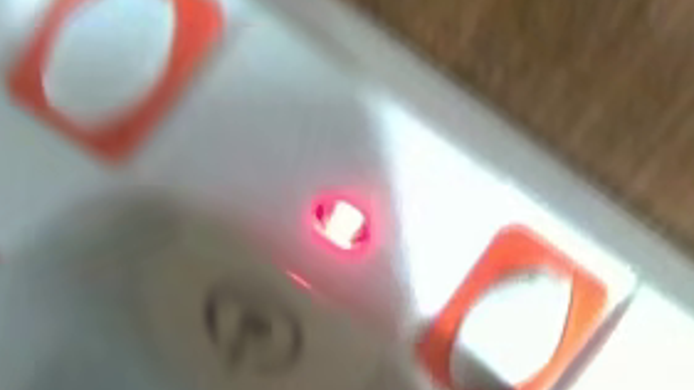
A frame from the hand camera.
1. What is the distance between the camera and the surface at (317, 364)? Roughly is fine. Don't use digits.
Three inches.
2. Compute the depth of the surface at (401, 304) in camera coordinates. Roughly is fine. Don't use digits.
Four inches.
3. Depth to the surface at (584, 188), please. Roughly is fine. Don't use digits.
Four inches.
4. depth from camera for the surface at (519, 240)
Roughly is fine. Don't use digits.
Four inches.
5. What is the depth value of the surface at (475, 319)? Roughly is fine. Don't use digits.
Four inches.
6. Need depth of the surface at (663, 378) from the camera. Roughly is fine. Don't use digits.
Four inches.
